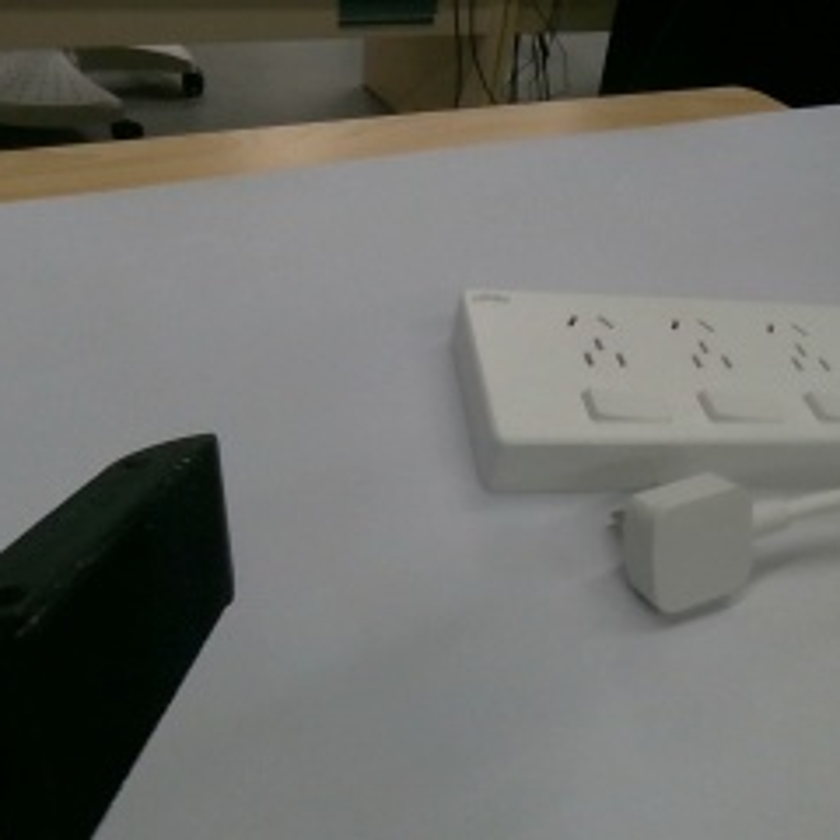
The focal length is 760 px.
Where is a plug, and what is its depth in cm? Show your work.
Pixel: (687, 519)
Opposite edges: (623, 564), (750, 525)
Size in pixels = √((750 - 623)² + (564 - 525)²) = 133 px
Real size ≈ 4.0 cm
Distance from the camera = focal length · real size / size in pixels = 760 · 4.0 / 133 = 22.9 cm
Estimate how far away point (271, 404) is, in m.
0.273
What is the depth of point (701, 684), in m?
0.216
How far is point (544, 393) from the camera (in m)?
0.263
